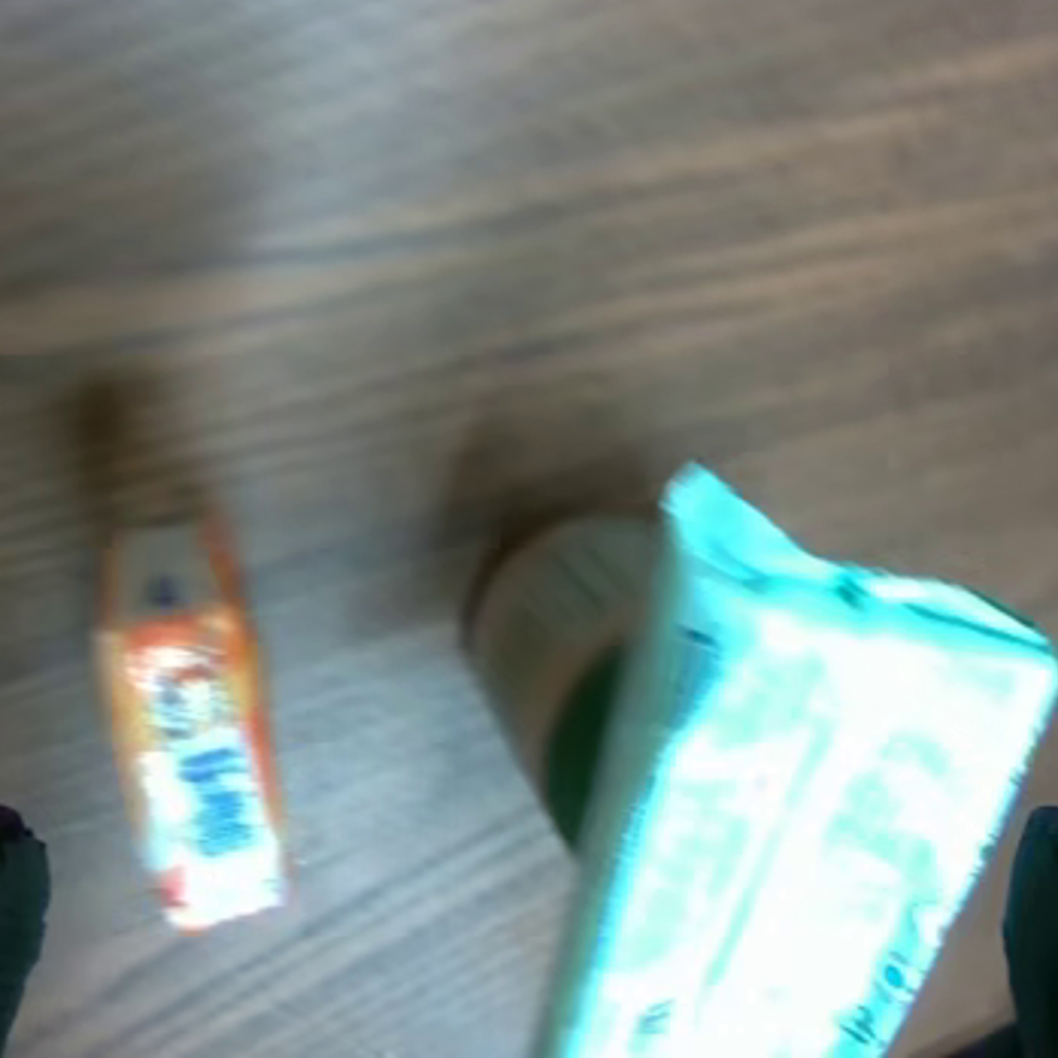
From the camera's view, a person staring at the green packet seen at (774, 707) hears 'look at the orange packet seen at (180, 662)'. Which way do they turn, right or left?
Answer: left
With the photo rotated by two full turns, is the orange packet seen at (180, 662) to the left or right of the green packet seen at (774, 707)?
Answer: left
